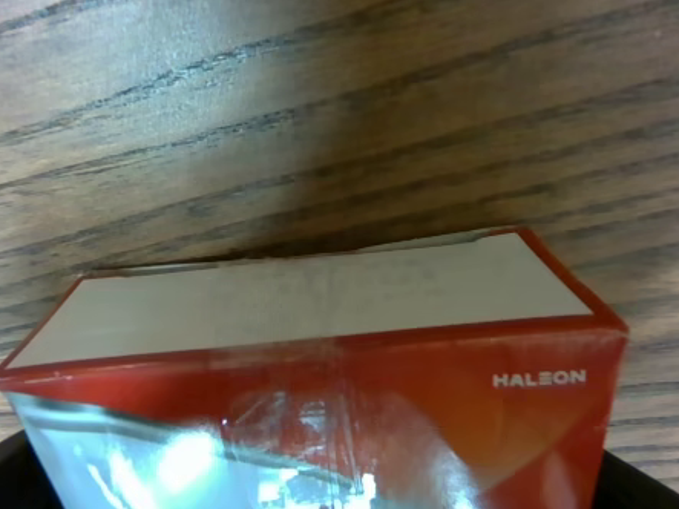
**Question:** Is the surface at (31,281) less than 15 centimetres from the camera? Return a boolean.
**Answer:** True

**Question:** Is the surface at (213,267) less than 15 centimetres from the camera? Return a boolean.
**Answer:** True

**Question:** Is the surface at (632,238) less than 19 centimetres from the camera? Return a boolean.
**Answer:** True

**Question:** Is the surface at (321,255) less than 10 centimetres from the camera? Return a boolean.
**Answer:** True

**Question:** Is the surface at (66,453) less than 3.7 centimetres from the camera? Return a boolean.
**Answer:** False

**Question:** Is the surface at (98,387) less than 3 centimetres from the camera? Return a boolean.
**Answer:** False

